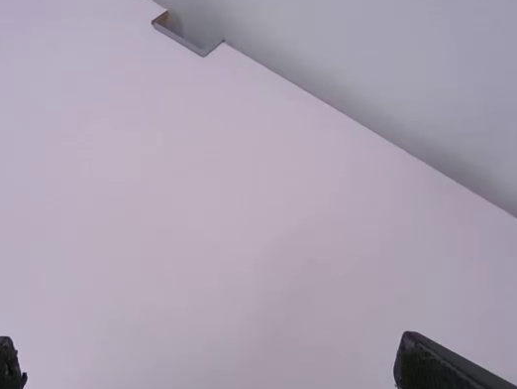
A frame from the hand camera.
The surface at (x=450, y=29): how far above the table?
around 8.6 centimeters

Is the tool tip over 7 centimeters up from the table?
yes

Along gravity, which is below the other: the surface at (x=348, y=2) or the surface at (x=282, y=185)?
the surface at (x=282, y=185)

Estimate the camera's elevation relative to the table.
around 23.5 centimeters

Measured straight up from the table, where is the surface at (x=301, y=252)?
around 0.0 centimeters

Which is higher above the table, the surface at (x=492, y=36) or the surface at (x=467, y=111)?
the surface at (x=492, y=36)

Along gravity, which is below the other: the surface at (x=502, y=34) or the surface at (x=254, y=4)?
the surface at (x=254, y=4)

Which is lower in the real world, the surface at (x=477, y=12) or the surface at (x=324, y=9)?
the surface at (x=324, y=9)

